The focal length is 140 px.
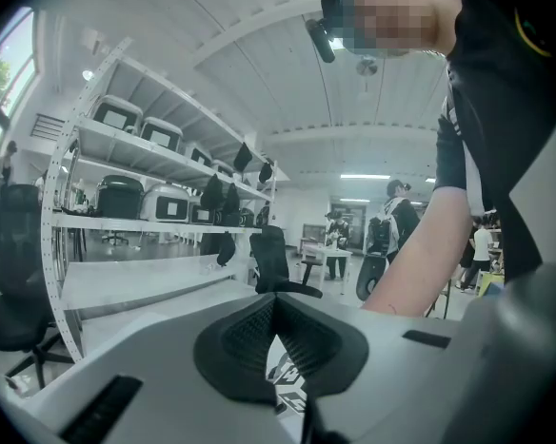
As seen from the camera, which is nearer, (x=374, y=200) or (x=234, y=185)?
(x=234, y=185)

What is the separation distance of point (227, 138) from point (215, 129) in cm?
14.9

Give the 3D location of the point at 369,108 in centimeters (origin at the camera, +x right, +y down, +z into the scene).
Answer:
(137.8, -169.6, 162.4)

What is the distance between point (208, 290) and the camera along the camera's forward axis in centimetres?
167.0

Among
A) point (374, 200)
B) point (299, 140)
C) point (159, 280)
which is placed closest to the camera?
point (159, 280)

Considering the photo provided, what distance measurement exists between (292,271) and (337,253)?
1.547 meters

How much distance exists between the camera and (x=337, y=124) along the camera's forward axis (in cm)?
214.8

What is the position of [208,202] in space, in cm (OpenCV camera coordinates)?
(-50.5, -14.0, 97.0)

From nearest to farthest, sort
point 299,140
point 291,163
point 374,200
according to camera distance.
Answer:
point 299,140
point 291,163
point 374,200

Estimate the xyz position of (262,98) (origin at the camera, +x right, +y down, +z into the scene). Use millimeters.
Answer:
(-221, -1866, 1773)

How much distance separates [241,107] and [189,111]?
1.454 meters

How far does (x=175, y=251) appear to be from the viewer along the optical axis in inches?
128.28

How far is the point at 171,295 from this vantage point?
132.8cm

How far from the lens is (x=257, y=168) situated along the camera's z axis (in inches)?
75.84

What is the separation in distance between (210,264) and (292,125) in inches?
104.12

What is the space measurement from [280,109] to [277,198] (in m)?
3.563

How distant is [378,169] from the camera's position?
11.234ft

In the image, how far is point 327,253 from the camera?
2233 mm

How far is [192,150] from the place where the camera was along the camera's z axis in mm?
968

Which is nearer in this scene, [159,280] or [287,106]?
[159,280]

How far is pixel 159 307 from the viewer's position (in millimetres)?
1082

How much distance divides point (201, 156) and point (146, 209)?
0.628m

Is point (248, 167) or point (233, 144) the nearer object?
point (233, 144)
